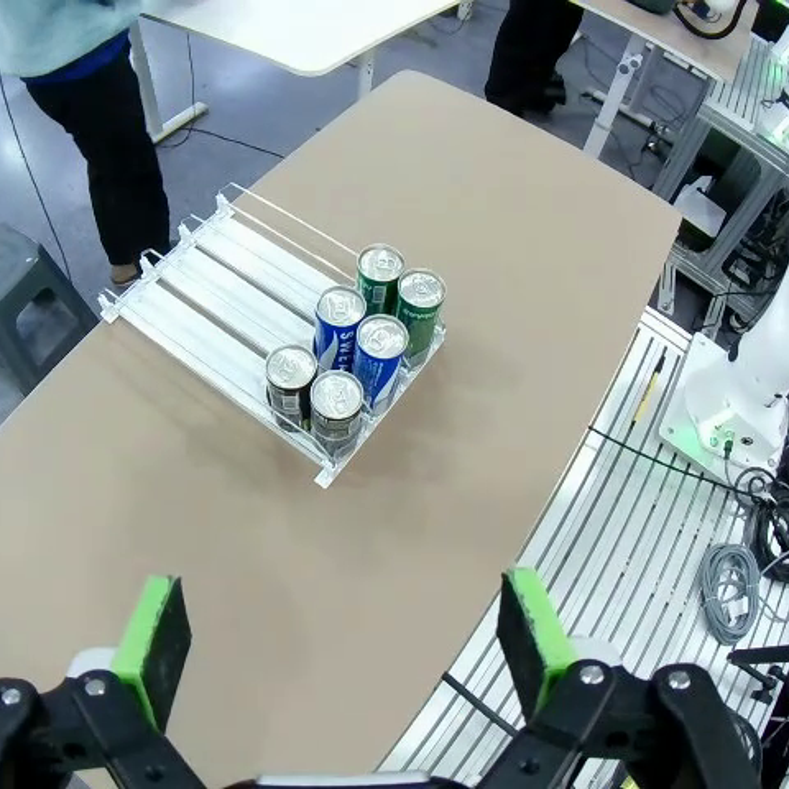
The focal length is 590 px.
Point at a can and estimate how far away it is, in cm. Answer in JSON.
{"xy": [380, 336], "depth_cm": 58.4}
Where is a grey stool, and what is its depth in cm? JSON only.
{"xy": [4, 275], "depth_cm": 133.3}
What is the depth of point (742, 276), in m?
1.79
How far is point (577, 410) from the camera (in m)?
0.72
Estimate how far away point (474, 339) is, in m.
0.76
